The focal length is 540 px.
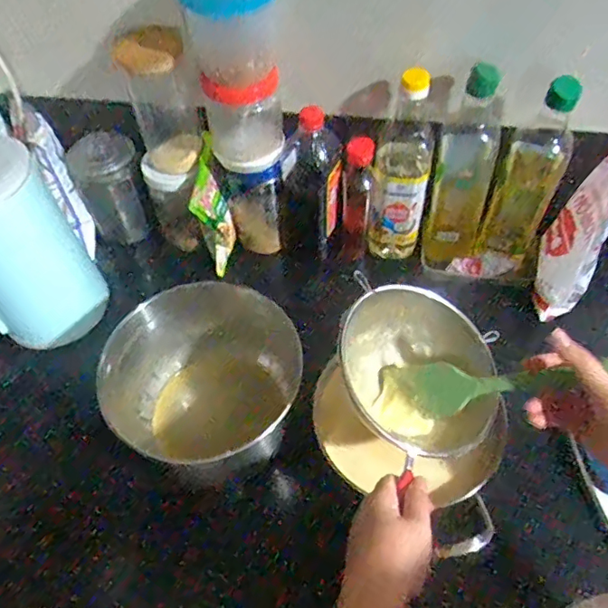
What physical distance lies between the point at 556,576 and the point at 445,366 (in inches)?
8.63

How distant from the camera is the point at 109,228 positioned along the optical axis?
84.2 centimetres

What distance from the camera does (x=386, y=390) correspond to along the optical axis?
557 millimetres

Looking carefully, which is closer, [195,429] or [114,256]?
[195,429]

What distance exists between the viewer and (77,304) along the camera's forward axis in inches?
29.86

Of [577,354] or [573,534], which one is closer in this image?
[577,354]

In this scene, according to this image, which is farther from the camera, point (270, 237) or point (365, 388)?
point (270, 237)

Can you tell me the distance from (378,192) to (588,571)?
1.606 feet

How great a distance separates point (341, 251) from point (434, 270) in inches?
5.59

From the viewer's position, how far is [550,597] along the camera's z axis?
501mm

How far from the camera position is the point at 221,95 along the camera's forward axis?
0.644m

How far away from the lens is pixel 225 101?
2.141ft

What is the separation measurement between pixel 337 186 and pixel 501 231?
22.5cm

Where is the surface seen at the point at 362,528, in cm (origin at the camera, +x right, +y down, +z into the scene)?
(4.7, 18.1, 43.2)

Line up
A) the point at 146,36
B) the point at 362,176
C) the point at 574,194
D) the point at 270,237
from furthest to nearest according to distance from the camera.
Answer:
1. the point at 270,237
2. the point at 362,176
3. the point at 146,36
4. the point at 574,194

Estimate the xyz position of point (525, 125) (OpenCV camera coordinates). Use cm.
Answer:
(29.0, -23.4, 70.2)

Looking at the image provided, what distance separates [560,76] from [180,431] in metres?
0.613

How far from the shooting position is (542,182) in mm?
594

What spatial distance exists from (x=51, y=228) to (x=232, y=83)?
298 millimetres

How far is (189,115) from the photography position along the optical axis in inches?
26.68

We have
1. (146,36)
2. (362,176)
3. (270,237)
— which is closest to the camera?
(146,36)

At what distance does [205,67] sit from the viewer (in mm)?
618

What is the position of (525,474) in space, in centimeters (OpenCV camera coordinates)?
(21.1, 16.3, 51.2)
